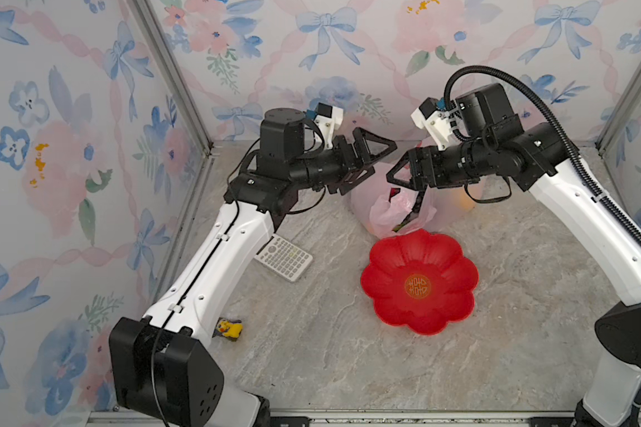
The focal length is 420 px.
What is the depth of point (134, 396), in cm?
43.8
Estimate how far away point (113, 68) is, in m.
0.861
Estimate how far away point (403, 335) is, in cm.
87.9
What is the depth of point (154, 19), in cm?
96.0
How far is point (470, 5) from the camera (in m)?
0.967
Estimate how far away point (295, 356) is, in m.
0.853
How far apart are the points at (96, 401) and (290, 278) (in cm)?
42.4
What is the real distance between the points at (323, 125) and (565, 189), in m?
0.398
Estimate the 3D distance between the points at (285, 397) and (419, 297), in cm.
34.0
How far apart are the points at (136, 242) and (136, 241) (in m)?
0.002
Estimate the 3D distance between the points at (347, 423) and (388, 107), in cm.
79.5
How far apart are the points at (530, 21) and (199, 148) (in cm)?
98.3
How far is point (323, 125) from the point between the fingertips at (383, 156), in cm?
11.8
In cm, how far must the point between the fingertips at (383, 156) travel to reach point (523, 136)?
27.2
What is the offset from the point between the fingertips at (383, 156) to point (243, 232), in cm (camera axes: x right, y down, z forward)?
-17.4, 10.9, -22.7
